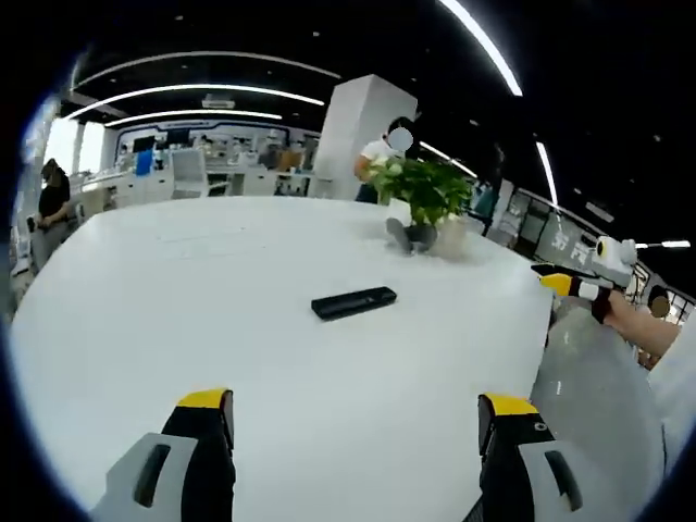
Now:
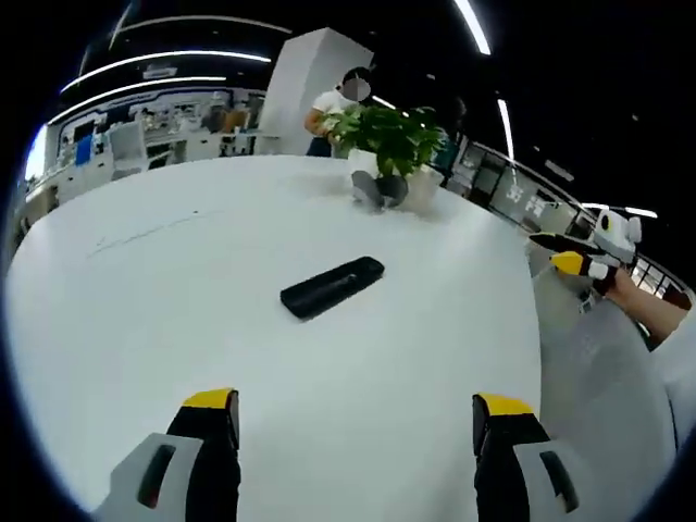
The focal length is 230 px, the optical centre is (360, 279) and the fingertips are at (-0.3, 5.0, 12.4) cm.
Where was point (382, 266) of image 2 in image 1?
[394, 295]
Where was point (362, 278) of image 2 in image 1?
[377, 301]
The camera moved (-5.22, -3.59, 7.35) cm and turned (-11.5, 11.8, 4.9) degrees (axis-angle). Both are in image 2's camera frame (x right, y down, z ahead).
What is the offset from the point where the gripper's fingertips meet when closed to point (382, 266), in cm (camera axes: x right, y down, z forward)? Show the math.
Same point in image 1: (394, 295)
Lens distortion: small
With the camera's turn undone = (394, 295) rotated by (11.5, -11.8, -4.9) degrees = (346, 248)
Parallax in x = 346 - 382 = -36 px
Pixels from centre = 346 - 360 = -14 px
Depth = (focal length * move right - pixels from centre * move ahead) / parallax = (230 * (-5.22) - (-14) * 7.35) / (-36) = (-1200.6 - (-102.9)) / (-36) = -1097.7 / (-36) = 30.5 cm
Right of the camera = (x - centre x) * depth / focal length = (382 - 360) * 30.5 / 230 = 2.9 cm
Down from the camera = (y - centre y) * depth / focal length = (266 - 279) * 30.5 / 230 = -1.7 cm
Offset = (right, down, depth) - fingertips = (2.9, -1.7, 30.5) - (-0.3, 5.0, 12.4) = (3.2, -6.7, 18.1) cm
Between the fingers? no
